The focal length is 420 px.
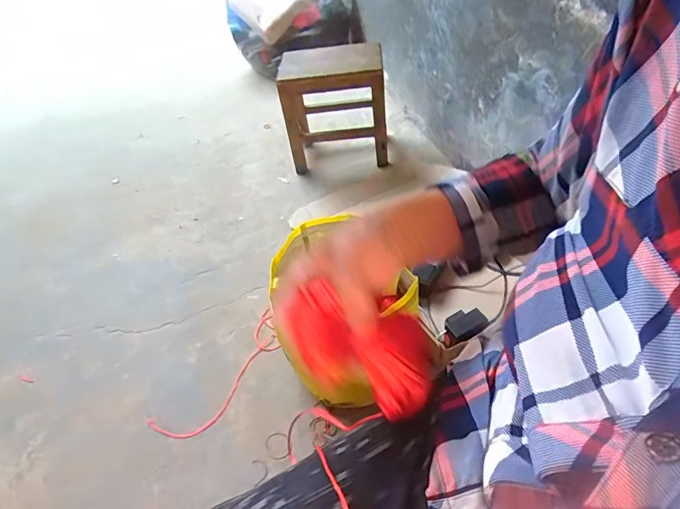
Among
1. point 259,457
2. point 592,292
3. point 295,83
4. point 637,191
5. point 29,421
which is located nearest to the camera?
point 637,191

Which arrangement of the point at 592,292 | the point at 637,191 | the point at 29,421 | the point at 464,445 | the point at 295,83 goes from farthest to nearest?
1. the point at 295,83
2. the point at 29,421
3. the point at 464,445
4. the point at 592,292
5. the point at 637,191

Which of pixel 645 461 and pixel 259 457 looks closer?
pixel 645 461

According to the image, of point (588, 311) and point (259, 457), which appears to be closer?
point (588, 311)

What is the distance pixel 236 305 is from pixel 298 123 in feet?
1.705

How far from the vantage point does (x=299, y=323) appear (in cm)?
29.6

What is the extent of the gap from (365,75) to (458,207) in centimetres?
74.6

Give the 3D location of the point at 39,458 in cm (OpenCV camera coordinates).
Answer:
(-52.9, 36.0, 75.0)

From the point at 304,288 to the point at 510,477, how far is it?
0.591 feet

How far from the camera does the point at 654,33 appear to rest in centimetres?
22.2

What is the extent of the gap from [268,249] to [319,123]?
1.502 ft

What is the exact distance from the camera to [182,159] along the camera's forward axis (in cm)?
132.9

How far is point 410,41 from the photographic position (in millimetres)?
1190

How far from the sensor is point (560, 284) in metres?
0.270

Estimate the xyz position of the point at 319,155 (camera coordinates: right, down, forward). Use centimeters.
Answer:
(-6.1, -30.1, 127.6)

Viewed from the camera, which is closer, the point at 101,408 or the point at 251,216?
the point at 101,408

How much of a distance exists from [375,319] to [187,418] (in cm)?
62.2

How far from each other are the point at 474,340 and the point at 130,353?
75.1 cm

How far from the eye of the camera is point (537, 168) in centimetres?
39.7

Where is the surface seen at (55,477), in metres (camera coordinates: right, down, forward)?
(-0.485, 0.380, 0.724)

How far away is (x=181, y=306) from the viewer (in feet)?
3.211

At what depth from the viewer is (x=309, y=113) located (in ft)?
3.987

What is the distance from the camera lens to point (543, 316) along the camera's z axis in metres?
0.267
